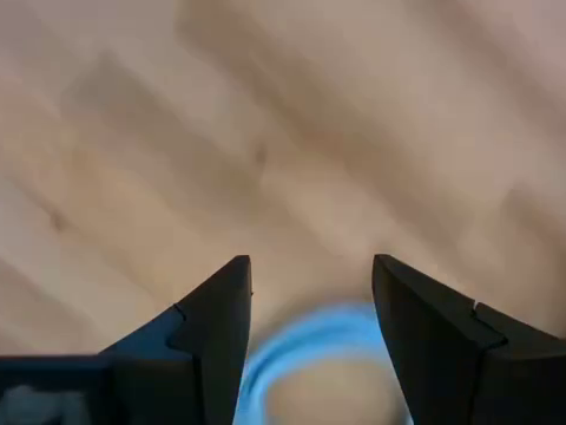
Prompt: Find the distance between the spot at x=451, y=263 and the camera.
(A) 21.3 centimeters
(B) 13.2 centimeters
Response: A

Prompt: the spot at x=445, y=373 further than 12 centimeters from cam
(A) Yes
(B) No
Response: B

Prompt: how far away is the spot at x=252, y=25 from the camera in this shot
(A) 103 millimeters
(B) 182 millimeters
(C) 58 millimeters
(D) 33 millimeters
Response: B

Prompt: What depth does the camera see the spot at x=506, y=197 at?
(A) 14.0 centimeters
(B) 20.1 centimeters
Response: B

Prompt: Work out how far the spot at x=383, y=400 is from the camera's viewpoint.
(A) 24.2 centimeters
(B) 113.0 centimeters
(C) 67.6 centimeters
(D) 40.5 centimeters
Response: A

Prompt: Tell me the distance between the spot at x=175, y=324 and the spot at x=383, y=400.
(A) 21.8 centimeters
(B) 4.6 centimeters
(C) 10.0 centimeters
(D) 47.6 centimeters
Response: A

